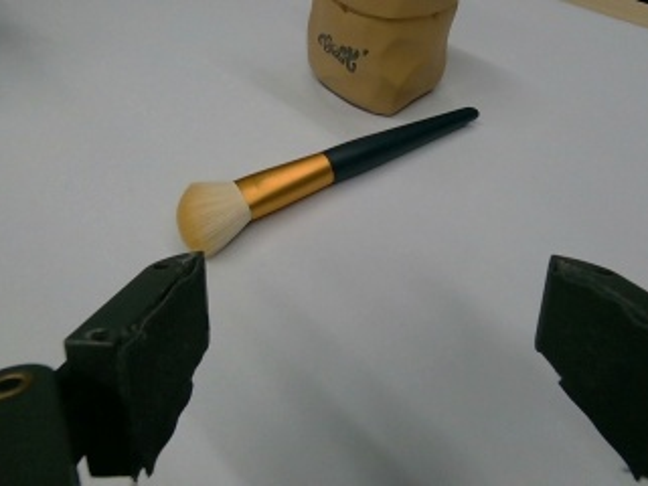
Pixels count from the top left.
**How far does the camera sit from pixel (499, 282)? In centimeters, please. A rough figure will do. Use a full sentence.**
The distance between the lens and pixel (499, 282) is 19 cm.

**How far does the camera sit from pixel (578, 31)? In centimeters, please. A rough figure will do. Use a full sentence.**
The distance between the lens and pixel (578, 31) is 32 cm.

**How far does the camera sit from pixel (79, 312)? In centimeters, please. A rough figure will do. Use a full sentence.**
The distance between the lens and pixel (79, 312) is 19 cm.

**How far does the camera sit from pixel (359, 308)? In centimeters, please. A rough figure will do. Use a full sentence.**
The distance between the lens and pixel (359, 308) is 18 cm.

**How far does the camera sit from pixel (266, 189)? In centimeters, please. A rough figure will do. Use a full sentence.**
The distance between the lens and pixel (266, 189) is 21 cm.

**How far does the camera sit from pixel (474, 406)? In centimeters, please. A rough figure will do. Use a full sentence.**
The distance between the lens and pixel (474, 406) is 16 cm.

